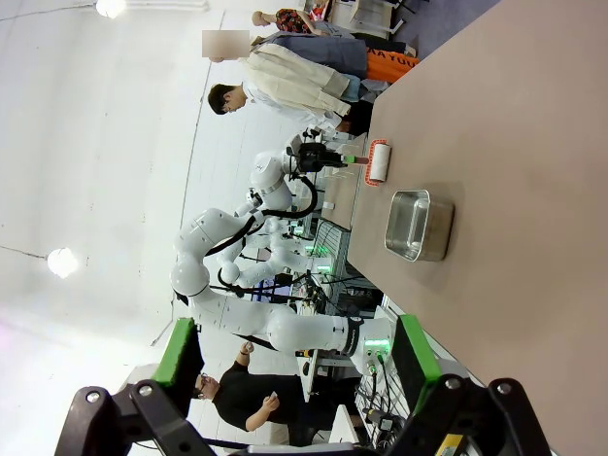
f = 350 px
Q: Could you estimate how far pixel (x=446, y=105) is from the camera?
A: Estimated at 65 centimetres.
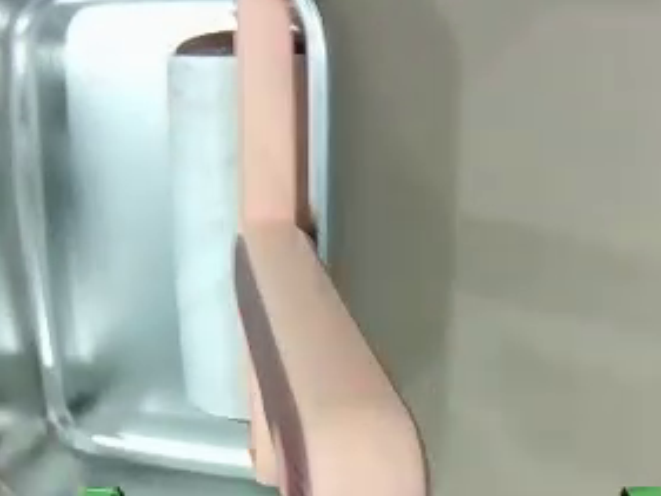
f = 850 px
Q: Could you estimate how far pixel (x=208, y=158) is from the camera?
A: Estimated at 21 centimetres.
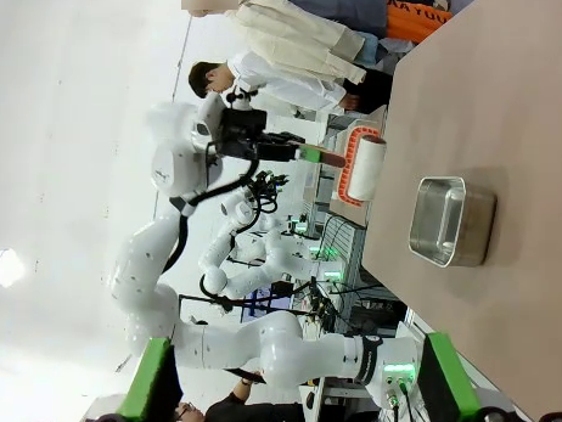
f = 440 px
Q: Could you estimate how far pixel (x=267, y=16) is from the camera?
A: Estimated at 173 centimetres.
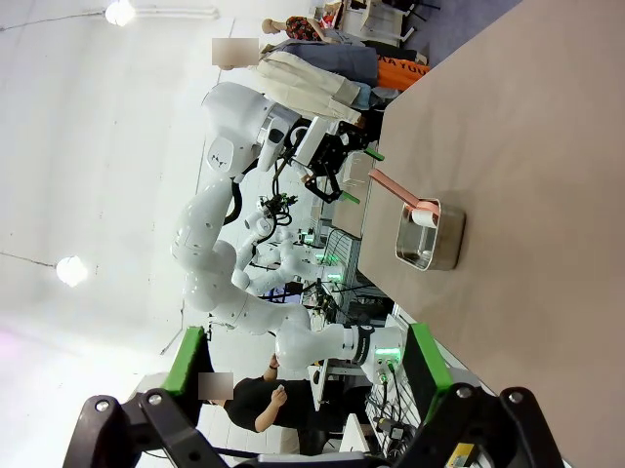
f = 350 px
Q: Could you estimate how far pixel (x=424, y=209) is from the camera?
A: Estimated at 63 centimetres.
